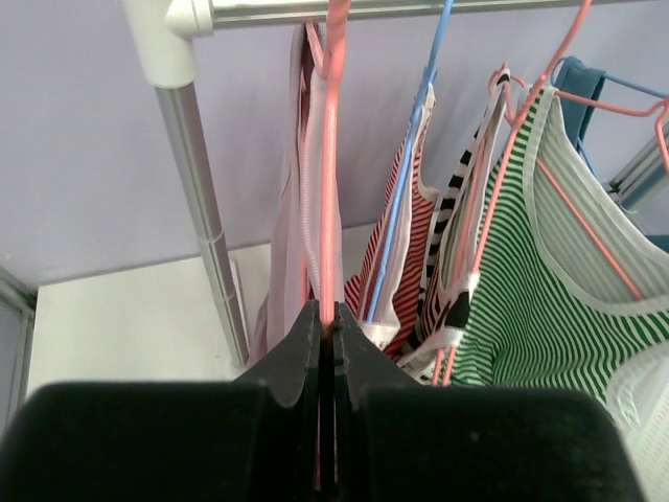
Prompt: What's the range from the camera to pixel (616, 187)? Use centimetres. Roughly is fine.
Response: 91 centimetres.

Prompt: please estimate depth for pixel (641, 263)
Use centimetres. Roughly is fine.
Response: I'd estimate 35 centimetres.

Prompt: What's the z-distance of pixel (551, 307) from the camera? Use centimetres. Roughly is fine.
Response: Roughly 46 centimetres.

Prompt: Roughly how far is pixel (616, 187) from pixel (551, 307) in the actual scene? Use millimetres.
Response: approx 624 millimetres

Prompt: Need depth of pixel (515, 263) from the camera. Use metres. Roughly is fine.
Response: Looks like 0.51 metres.

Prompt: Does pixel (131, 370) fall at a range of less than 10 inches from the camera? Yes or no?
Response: No

